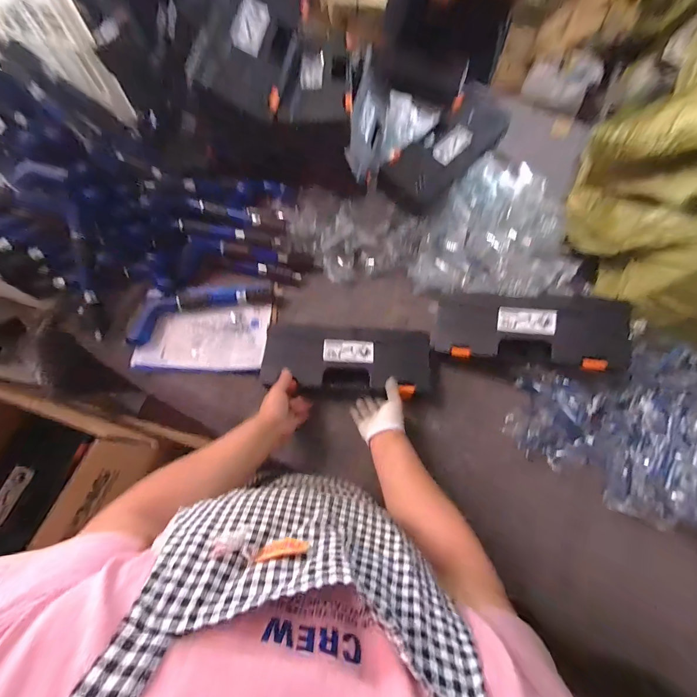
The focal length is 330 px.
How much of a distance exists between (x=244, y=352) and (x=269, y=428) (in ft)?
0.74

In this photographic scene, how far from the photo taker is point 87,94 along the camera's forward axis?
768 mm

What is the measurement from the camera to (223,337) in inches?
27.94

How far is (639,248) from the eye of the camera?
63.9 centimetres

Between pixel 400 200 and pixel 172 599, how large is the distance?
0.80 m

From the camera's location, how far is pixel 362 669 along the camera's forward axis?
0.20 m

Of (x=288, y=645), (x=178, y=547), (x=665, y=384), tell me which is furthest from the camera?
(x=665, y=384)

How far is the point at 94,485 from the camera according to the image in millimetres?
512

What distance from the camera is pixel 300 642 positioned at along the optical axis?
209mm

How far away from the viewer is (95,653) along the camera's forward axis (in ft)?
0.56

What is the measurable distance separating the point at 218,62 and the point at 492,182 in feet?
2.01

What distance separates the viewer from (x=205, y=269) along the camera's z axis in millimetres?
730

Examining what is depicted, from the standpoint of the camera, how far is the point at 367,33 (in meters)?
1.50

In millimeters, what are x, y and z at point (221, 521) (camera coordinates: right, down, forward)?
(-109, 148, 282)

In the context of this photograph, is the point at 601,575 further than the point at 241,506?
Yes

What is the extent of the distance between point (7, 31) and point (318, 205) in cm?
69.0

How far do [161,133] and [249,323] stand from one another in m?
0.58

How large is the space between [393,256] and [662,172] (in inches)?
20.10

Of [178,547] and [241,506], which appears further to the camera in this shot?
[241,506]

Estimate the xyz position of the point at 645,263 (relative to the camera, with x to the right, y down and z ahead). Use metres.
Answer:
(0.572, -0.163, 0.633)

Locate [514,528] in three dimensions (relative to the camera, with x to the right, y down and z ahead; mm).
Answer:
(343, 374, 681)

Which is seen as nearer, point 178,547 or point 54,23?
point 178,547

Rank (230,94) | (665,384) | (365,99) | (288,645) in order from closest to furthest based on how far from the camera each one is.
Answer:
(288,645), (230,94), (665,384), (365,99)
